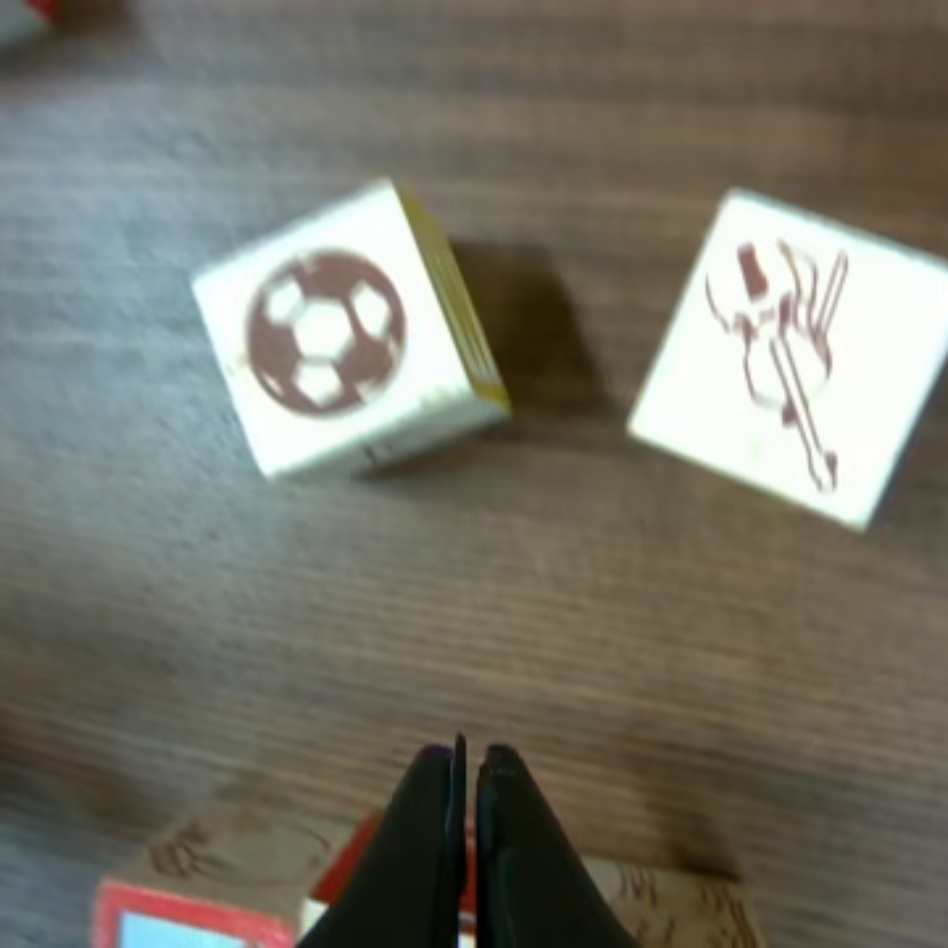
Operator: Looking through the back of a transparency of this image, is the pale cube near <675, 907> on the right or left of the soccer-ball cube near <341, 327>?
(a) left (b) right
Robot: (a) left
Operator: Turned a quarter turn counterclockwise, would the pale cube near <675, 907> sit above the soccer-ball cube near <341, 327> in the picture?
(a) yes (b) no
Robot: (a) yes
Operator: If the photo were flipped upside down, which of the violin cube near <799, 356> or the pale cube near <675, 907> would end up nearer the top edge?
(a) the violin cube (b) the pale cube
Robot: (b) the pale cube
